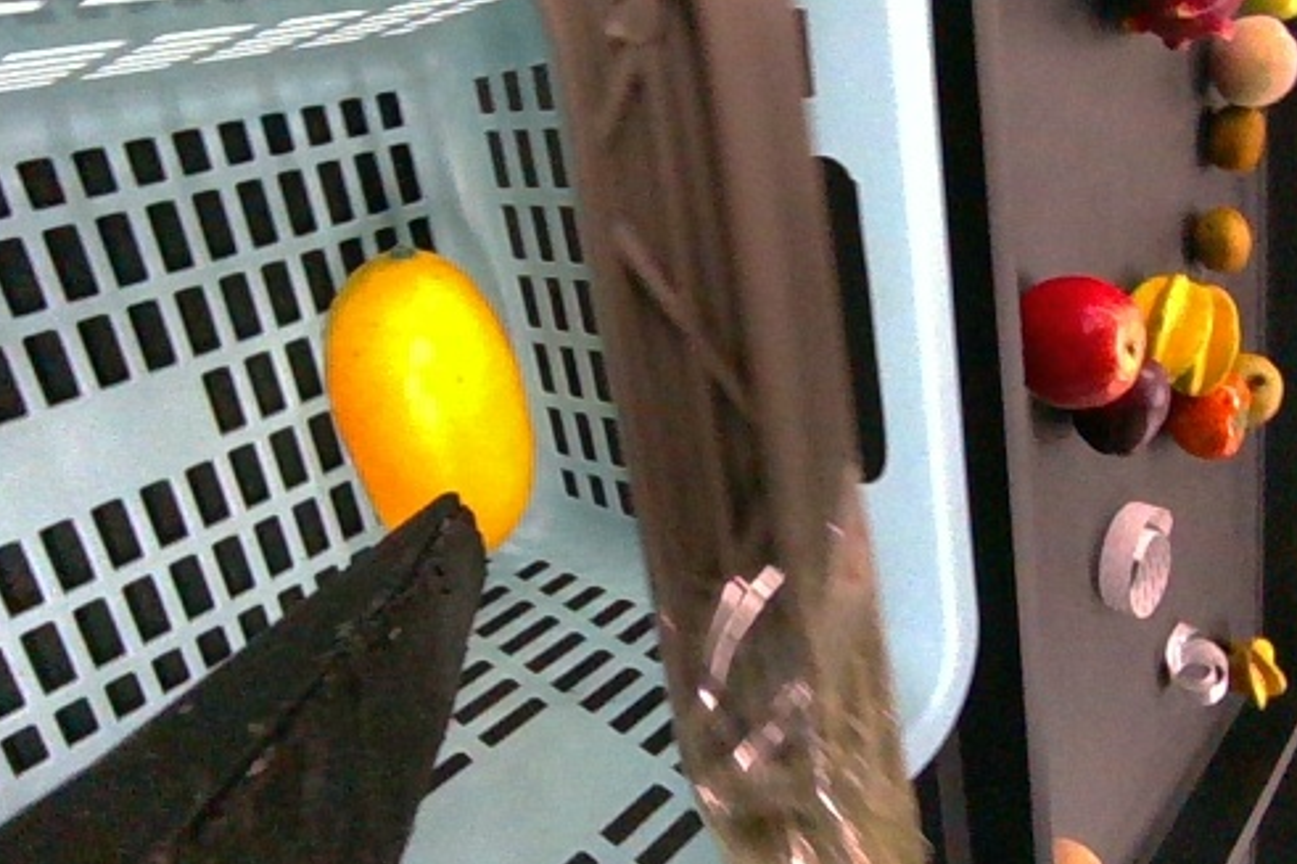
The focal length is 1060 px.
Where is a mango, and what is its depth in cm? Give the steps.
Location: (429, 397)
Opposite edges: (335, 428), (523, 381)
Size in pixels = √((523 - 335)² + (428 - 381)²) = 194 px
True size ≈ 6.0 cm
Distance from the camera = focal length · true size / size in pixels = 1060 · 6.0 / 194 = 32.8 cm
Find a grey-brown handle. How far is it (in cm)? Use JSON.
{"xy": [666, 210], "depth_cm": 7.1}
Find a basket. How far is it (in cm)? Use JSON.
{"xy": [191, 77], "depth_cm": 32.0}
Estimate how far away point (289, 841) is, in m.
0.062
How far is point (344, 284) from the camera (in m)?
0.343
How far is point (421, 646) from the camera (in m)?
0.086
